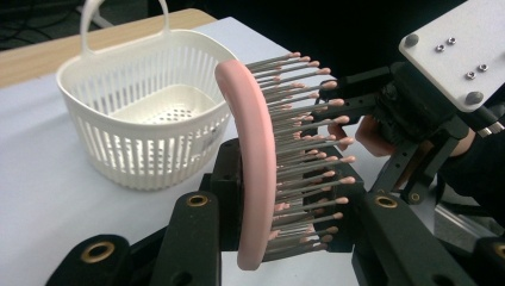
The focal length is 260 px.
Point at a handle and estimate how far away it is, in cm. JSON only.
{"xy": [89, 13], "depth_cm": 19.6}
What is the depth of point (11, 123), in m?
0.266
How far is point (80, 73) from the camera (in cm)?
21.5
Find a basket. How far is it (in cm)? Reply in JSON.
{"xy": [148, 109], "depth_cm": 30.6}
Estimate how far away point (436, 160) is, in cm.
18.7
